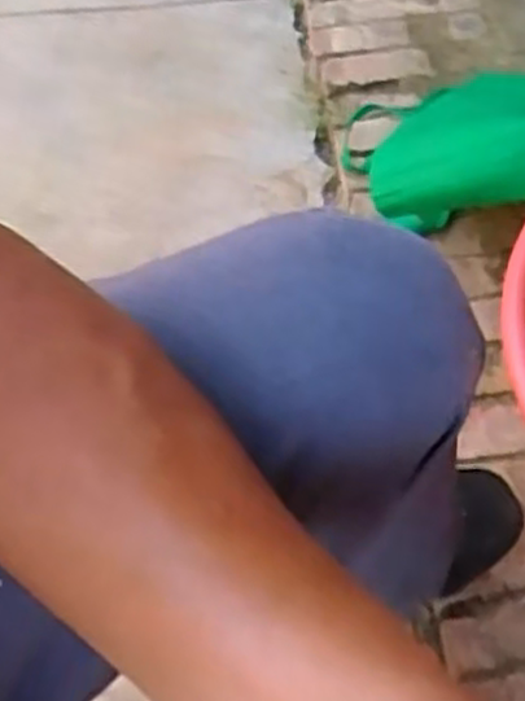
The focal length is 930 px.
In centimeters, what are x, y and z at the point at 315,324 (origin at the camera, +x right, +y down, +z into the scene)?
(2.1, -1.0, 36.1)

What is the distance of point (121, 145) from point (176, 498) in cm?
90.9

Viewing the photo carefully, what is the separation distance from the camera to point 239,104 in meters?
1.156

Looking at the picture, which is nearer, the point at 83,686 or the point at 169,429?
the point at 169,429

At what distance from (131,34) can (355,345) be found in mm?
1030

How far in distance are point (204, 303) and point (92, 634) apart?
0.124 metres

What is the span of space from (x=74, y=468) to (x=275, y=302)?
102 mm

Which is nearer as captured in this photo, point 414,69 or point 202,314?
point 202,314

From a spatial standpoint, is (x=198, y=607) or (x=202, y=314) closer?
(x=198, y=607)

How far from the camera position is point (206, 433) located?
12.97 inches

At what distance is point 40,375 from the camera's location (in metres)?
0.319

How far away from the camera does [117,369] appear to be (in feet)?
1.072

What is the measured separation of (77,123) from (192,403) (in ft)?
3.065

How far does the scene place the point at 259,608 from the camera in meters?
0.298

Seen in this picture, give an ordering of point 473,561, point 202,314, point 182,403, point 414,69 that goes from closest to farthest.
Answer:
1. point 182,403
2. point 202,314
3. point 473,561
4. point 414,69

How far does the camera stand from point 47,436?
31.1 cm

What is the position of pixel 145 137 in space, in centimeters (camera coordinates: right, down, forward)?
(-14.6, -26.6, 115.8)

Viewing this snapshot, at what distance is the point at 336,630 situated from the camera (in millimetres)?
298

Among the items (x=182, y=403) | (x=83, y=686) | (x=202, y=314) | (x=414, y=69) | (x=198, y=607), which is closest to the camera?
(x=198, y=607)

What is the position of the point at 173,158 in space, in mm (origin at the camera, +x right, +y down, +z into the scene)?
(-107, -231, 1111)

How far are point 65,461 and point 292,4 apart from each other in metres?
1.066

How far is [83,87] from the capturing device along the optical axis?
1234 millimetres

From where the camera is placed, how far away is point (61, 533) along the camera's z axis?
0.311 meters
